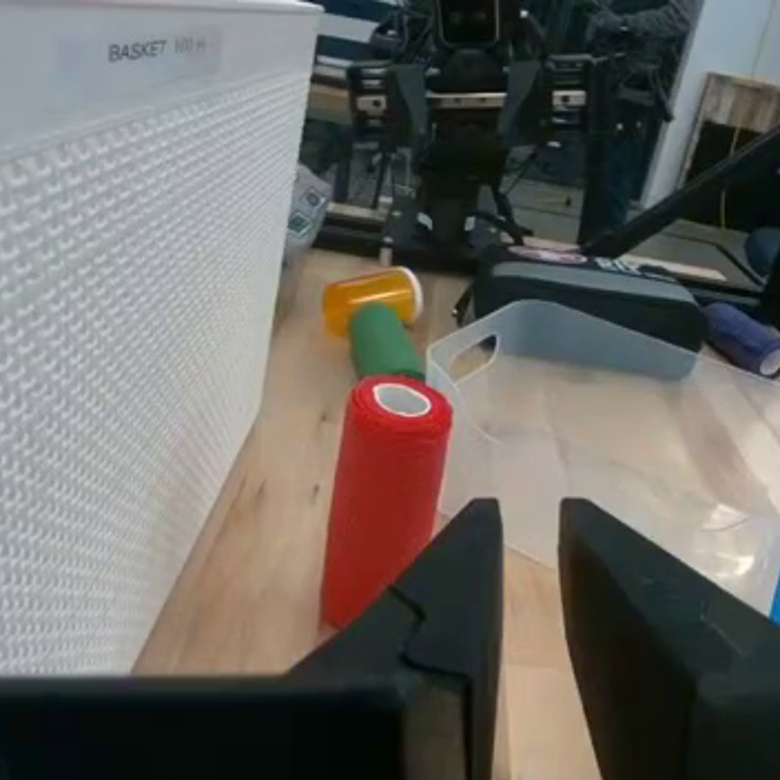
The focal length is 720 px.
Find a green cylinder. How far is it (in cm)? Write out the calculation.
Location: (382, 346)
Endpoints: (351, 349), (408, 339)
Span in the image = sqrt((408 - 351)^2 + (349 - 339)^2) = 58 px
Real span ≈ 4.2 cm
Depth = focal length * real span / span in the image = 720 * 4.2 / 58 = 52.1 cm
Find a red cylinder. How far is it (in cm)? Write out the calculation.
Location: (402, 411)
Endpoints: (334, 496), (435, 512)
Span in the image = sqrt((435 - 334)^2 + (512 - 496)^2) = 102 px
Real span ≈ 3.9 cm
Depth = focal length * real span / span in the image = 720 * 3.9 / 102 = 27.5 cm
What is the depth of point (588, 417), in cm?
51.5
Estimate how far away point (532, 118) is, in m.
0.532
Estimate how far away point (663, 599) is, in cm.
7.2
